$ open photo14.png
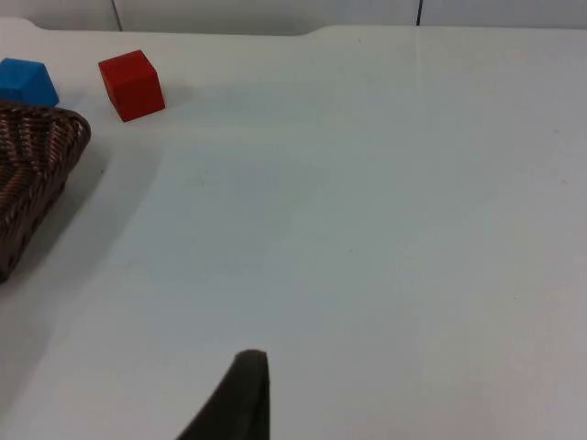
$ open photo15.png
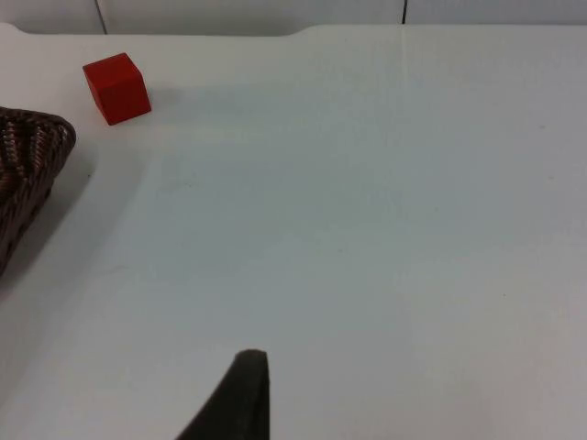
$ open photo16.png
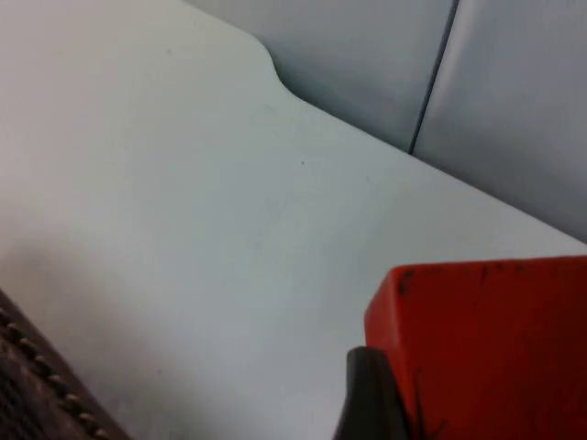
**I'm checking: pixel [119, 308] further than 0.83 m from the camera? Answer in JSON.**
{"answer": false}

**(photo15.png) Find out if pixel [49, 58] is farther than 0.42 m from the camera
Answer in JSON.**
{"answer": true}

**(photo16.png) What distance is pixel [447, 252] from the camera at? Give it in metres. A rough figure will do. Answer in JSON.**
{"answer_m": 0.35}

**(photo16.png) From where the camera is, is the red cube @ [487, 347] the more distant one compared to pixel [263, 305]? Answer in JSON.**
{"answer": false}

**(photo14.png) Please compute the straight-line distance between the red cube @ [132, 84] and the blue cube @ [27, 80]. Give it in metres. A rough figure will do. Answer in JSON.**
{"answer_m": 0.11}

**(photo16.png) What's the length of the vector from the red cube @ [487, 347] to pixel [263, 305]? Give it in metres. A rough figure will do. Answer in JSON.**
{"answer_m": 0.25}

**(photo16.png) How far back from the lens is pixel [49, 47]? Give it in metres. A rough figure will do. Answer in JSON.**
{"answer_m": 0.41}

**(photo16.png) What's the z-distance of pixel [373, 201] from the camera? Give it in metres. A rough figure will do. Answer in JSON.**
{"answer_m": 0.36}

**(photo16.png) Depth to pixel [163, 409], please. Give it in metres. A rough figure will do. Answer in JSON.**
{"answer_m": 0.32}

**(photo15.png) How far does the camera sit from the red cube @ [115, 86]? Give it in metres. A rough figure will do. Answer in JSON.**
{"answer_m": 0.58}

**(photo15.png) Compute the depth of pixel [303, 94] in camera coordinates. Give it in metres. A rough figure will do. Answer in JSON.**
{"answer_m": 0.64}

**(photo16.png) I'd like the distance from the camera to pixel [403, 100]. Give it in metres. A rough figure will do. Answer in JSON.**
{"answer_m": 0.38}

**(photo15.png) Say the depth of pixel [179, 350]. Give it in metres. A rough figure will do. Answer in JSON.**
{"answer_m": 0.43}

